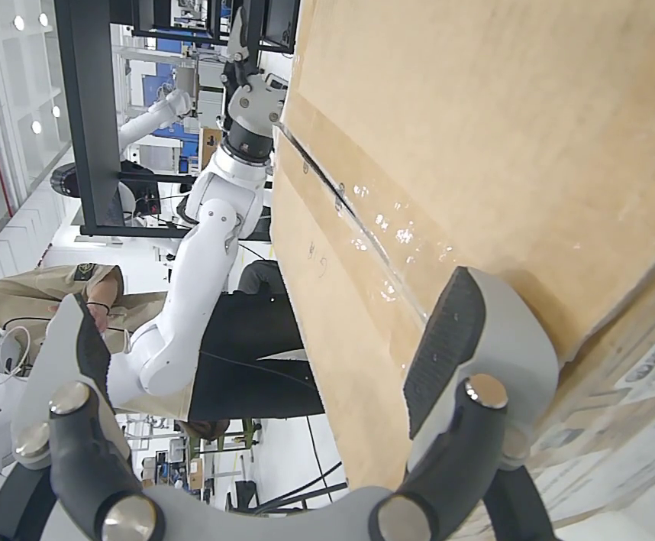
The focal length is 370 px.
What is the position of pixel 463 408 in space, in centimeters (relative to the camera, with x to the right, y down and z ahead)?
(2.5, 2.6, 7.3)

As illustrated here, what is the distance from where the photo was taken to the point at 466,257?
0.378 feet

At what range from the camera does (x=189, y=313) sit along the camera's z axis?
1.756 ft

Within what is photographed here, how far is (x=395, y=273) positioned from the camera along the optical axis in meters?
0.155

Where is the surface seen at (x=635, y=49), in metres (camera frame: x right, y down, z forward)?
(0.059, -0.042, 0.070)

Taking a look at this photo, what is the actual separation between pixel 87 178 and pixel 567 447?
80.8 cm

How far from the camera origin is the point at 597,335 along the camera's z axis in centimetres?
8.2

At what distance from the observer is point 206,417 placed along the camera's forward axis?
2.973ft

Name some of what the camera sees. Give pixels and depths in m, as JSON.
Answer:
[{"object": "box", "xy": [494, 82], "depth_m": 0.103}]

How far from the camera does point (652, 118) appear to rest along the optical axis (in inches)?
2.69

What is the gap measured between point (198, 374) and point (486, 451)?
35.50 inches

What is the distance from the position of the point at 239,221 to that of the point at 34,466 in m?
0.448

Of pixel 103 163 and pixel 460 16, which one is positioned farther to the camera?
pixel 103 163

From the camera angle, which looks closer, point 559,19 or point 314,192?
point 559,19

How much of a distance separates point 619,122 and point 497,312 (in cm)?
4.5

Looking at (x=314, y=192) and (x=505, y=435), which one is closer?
(x=505, y=435)

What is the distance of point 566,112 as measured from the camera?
0.084 metres

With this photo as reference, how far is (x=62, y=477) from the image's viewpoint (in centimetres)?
5.9
